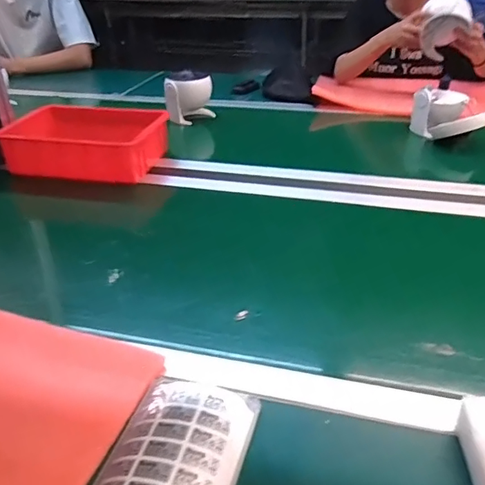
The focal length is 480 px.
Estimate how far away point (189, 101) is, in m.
1.190
